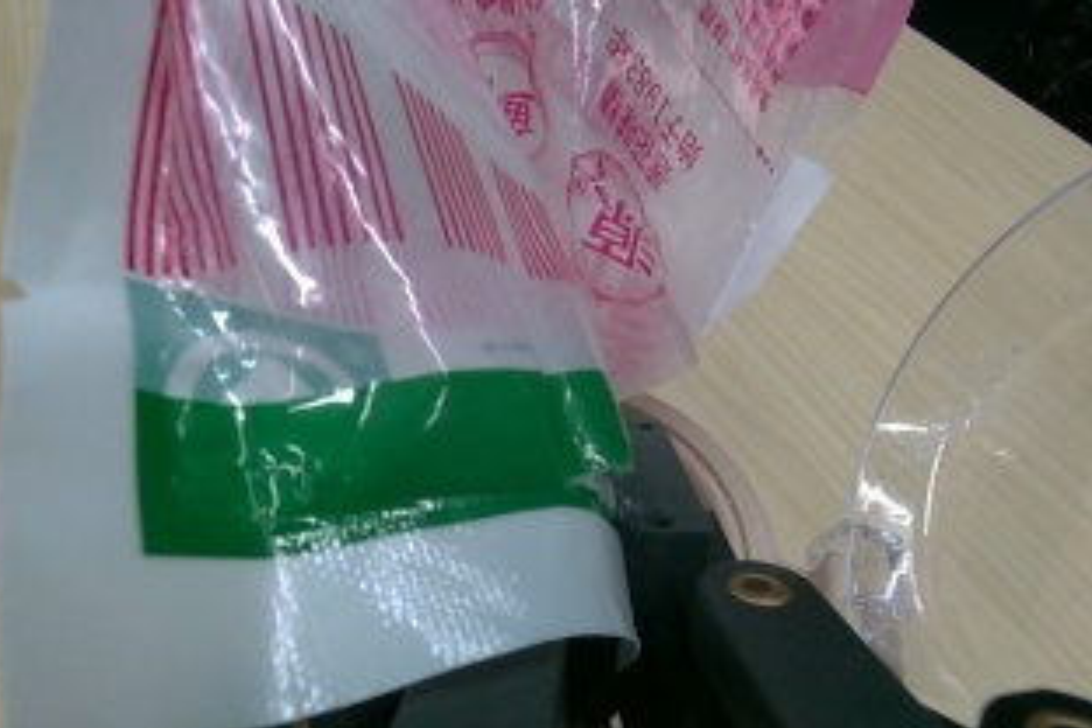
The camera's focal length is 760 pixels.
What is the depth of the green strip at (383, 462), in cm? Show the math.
Physical size ~ 1.4 cm
Edge pixels: (378, 384), (388, 535)
Size in the image = sqrt((388 - 378)**2 + (535 - 384)**2) = 151 px
Distance = focal length * physical size / size in the image = 760 * 1.4 / 151 = 7.0 cm
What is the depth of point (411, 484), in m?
0.072
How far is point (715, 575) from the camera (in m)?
0.078
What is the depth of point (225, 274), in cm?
7.1
